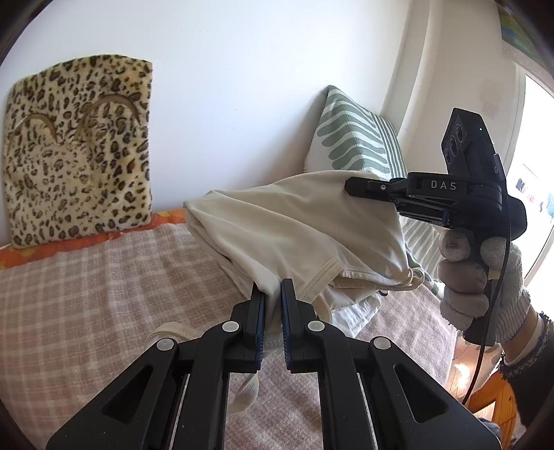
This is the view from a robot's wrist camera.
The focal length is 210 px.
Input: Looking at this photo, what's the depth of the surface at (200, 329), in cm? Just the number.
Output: 22.5
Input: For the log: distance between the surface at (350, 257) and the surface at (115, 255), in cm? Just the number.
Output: 33.4
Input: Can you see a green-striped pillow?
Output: yes
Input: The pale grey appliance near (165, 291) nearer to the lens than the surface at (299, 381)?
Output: no pale grey appliance visible
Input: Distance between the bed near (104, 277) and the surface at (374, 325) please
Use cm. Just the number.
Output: 41.5
